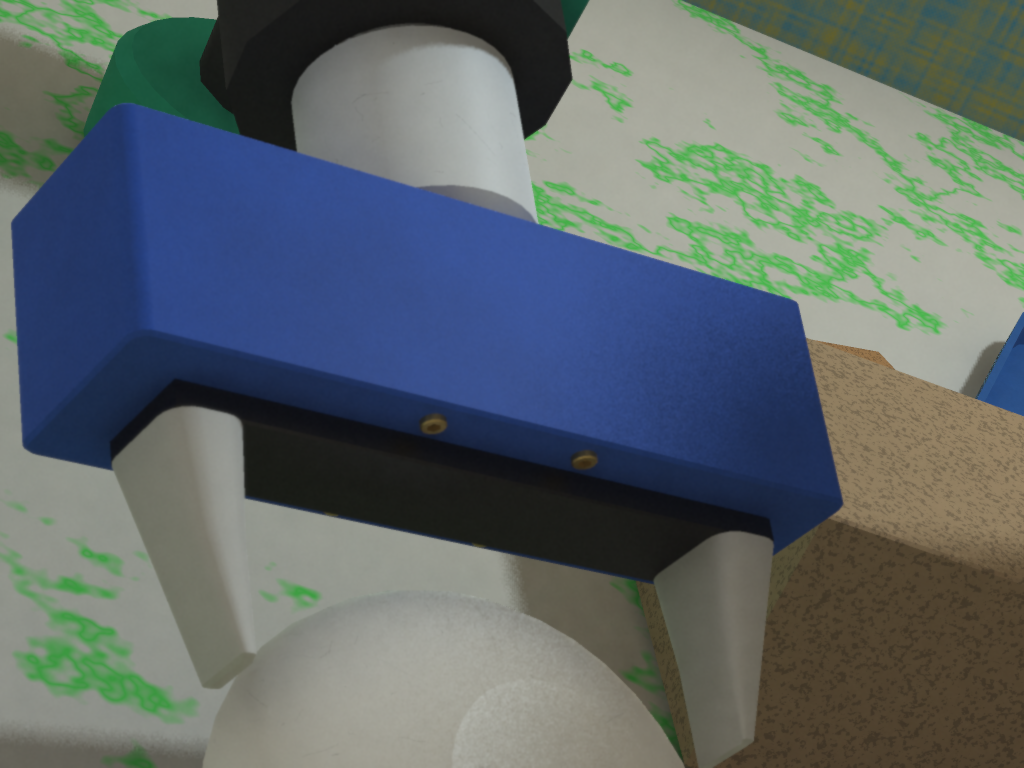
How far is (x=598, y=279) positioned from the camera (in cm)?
51.8

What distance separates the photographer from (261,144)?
480 mm

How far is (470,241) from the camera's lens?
1.643 ft

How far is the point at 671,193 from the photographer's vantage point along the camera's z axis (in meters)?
1.01

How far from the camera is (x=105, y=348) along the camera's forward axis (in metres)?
0.45

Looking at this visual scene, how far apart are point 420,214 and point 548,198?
1.486ft

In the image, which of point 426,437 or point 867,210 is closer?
point 426,437

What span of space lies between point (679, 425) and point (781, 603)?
0.13 metres

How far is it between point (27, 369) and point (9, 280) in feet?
0.84

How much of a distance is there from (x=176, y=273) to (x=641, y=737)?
4.53 inches

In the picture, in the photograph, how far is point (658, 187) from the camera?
1.01 meters

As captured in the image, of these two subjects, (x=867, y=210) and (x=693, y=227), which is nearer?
(x=693, y=227)

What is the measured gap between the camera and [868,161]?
3.770 ft

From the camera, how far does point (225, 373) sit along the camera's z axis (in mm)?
456

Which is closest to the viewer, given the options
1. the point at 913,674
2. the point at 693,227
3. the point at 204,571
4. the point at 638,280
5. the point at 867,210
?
the point at 204,571

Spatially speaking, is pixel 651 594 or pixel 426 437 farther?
pixel 651 594

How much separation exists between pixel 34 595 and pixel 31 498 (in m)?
0.04

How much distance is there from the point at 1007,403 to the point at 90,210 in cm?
55.0

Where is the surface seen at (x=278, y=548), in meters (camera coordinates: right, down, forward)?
(-0.057, 0.040, 0.660)

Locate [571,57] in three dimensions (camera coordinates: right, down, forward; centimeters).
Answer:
(2.4, -13.3, 109.8)

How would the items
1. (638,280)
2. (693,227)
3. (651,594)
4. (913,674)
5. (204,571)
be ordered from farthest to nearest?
1. (693,227)
2. (651,594)
3. (913,674)
4. (638,280)
5. (204,571)

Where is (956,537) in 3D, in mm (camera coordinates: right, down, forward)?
(105, 36, 639)

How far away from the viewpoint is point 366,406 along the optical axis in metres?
0.47
